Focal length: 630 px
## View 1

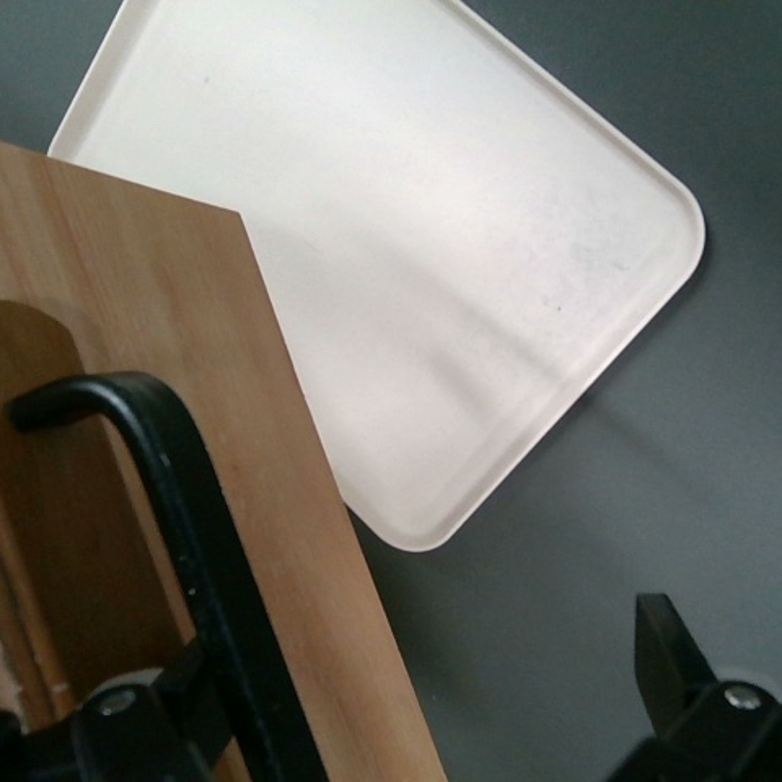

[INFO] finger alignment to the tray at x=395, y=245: 4.4 centimeters left / 11.1 centimeters up
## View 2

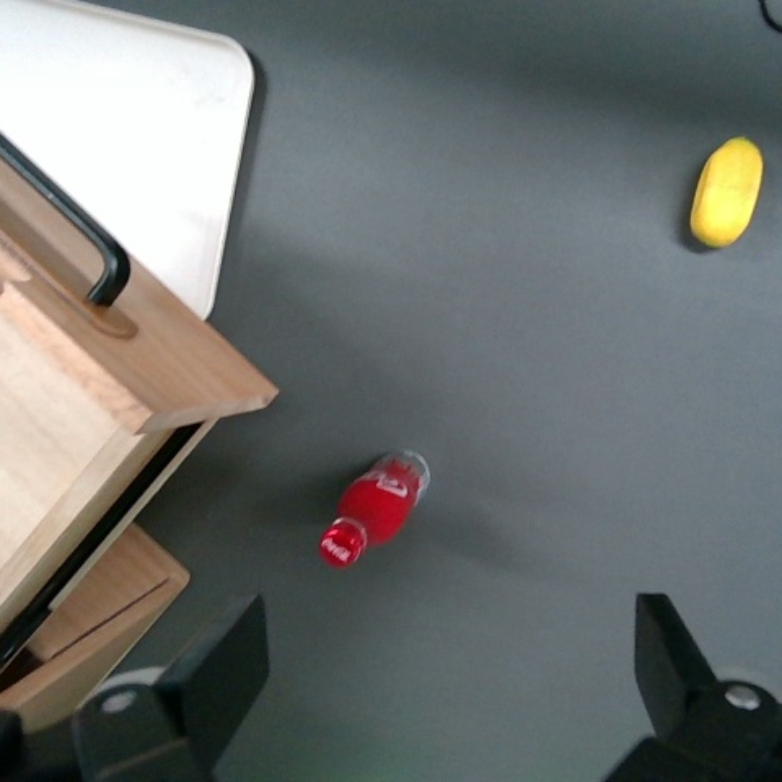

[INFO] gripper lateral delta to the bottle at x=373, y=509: 7.3 centimeters left
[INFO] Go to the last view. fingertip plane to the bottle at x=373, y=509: 30.5 centimeters
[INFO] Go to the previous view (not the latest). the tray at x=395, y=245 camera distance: 37.3 centimeters
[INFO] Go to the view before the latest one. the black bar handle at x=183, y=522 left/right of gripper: Left
